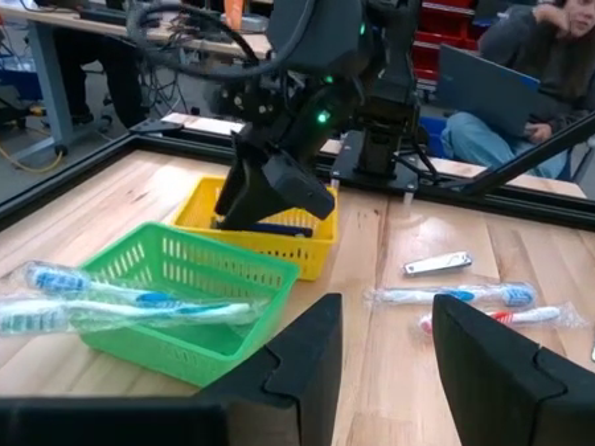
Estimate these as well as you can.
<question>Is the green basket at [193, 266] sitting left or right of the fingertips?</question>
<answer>left</answer>
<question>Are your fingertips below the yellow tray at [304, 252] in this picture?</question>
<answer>yes</answer>
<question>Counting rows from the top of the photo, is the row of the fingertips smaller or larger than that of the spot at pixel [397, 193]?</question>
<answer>larger</answer>
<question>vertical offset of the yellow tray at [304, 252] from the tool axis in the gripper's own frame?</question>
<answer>down by 9.2 centimeters</answer>
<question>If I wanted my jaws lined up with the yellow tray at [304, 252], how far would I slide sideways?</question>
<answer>left by 5.5 centimeters</answer>
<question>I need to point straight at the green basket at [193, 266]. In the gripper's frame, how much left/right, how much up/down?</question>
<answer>left by 15.4 centimeters; down by 9.8 centimeters</answer>
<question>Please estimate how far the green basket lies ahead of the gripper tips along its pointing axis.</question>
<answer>26.0 centimeters</answer>
